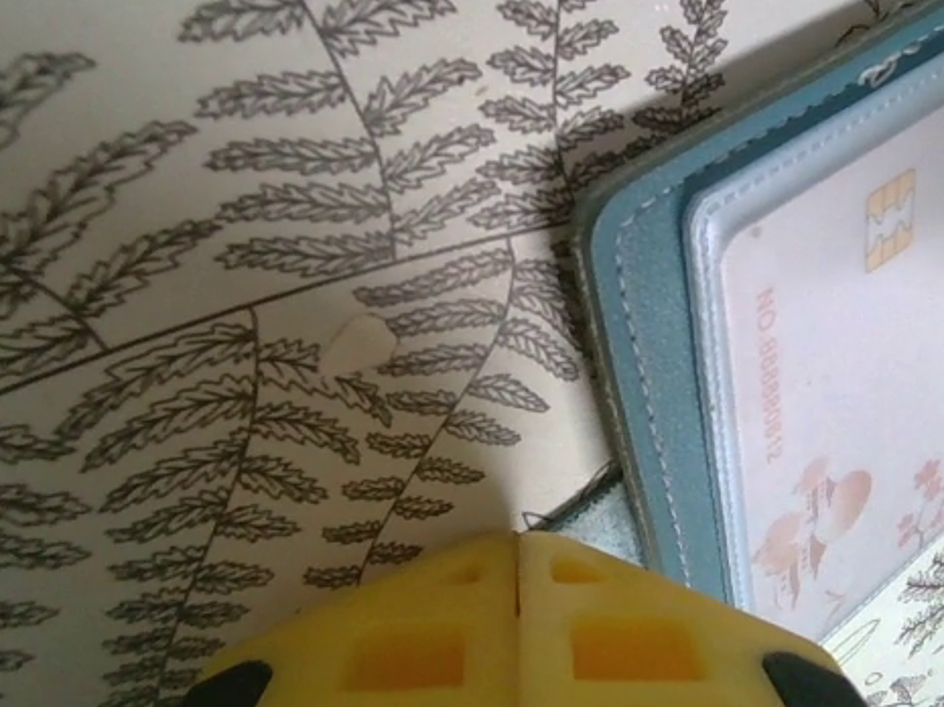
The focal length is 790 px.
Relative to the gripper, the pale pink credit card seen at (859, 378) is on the right.
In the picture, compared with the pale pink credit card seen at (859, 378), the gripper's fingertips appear lower.
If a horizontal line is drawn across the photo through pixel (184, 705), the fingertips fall above it.
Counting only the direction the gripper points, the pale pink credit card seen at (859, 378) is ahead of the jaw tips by 20 millimetres.
